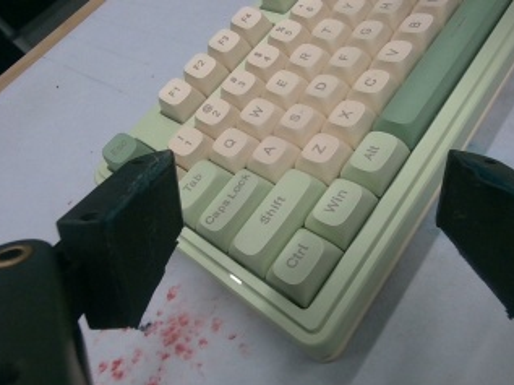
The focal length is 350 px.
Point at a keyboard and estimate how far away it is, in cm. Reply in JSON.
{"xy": [312, 117], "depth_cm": 14.5}
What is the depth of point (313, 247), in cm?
11.6
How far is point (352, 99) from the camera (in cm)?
14.6
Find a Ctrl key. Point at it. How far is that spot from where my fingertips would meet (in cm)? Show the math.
Where the fingertips would meet: pixel (307, 180), depth ≈ 10.8 cm
Ctrl key: pixel (305, 263), depth ≈ 11.4 cm
Forward = object depth - fingertip depth = 11.4 - 10.8 = 0.6 cm
Right of the fingertips ≈ 0.0 cm
Down from the fingertips ≈ 2.7 cm
Straight-line distance = √(forward² + right² + down²) = √(0.6² + 0.0² + 2.7²) = 2.8 cm
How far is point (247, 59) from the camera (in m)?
0.170
